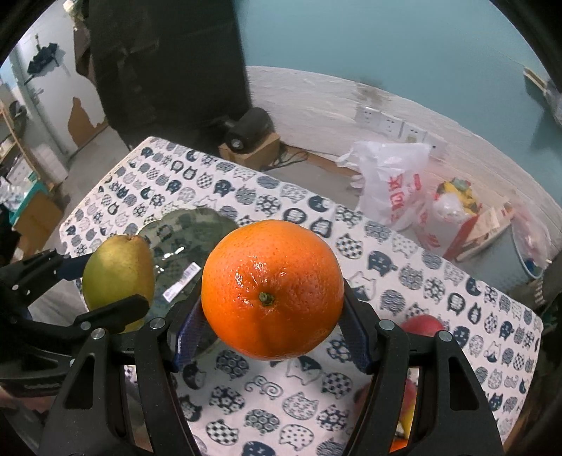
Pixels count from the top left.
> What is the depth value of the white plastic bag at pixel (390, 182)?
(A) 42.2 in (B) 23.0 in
(B)
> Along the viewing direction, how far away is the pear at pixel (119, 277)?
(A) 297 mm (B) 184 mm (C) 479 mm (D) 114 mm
(D)
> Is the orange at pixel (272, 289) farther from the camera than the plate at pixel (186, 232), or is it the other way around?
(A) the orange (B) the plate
(B)
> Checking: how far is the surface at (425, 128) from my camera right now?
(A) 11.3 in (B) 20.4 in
(B)
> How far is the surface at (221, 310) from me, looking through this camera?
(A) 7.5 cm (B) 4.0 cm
(A)
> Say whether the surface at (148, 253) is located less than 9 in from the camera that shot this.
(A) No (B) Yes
(B)
